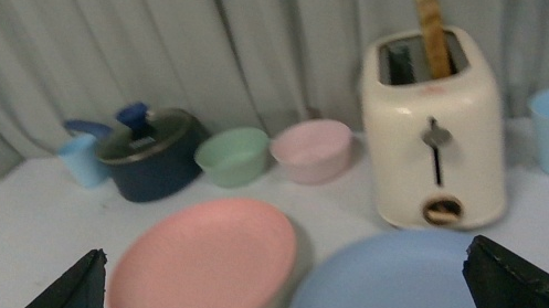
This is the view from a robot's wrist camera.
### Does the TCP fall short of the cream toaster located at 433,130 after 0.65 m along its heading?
no

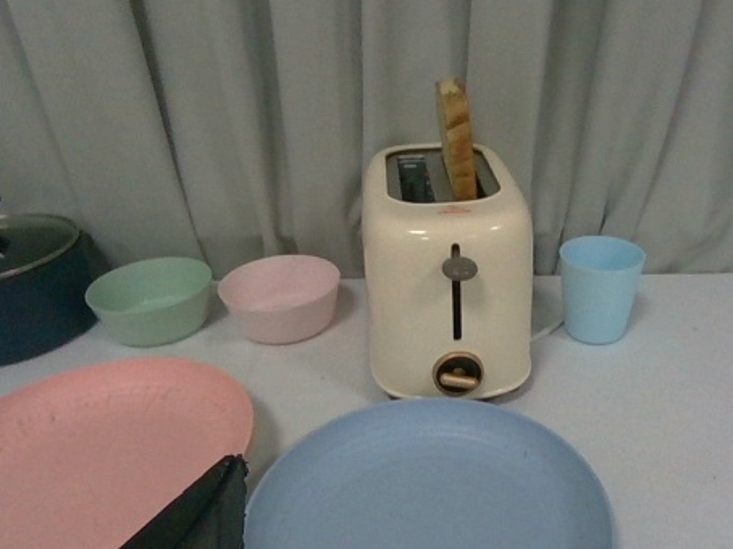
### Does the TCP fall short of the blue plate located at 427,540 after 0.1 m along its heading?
yes

